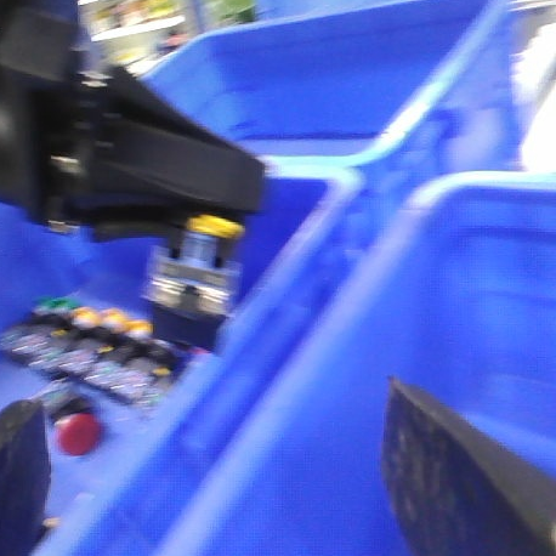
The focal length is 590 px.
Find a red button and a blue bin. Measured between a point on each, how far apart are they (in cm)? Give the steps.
Red button: at (78, 432), depth ~ 49.2 cm
Blue bin: at (469, 305), depth ~ 35.7 cm
Difference across the image ~ 28.7 cm
Depth difference = 49.2 - 35.7 = 13.5 cm
Straight-line distance = sqrt(difference across the image**2 + depth difference**2) = sqrt(28.7**2 + 13.5**2) = 31.7 cm
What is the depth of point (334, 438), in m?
0.26
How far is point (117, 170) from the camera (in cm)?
21.2
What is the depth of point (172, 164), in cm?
22.1
